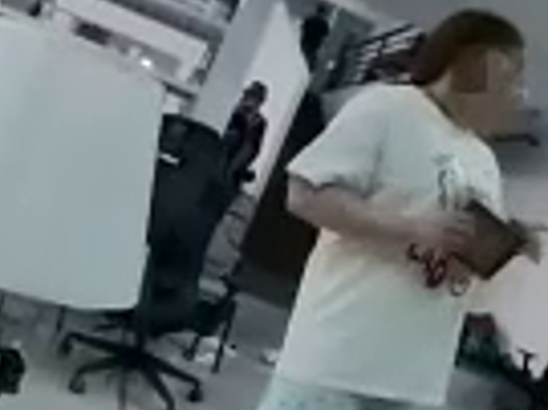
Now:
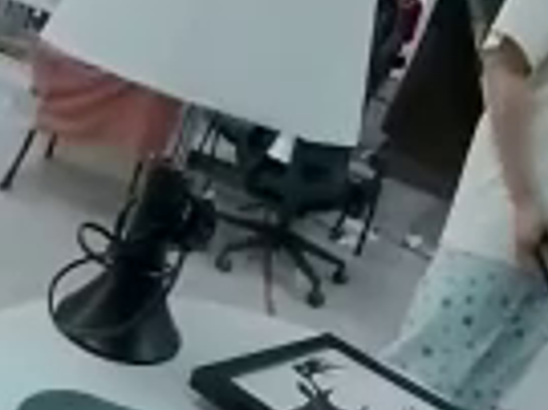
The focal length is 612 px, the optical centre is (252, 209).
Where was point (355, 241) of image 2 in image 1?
[212, 358]
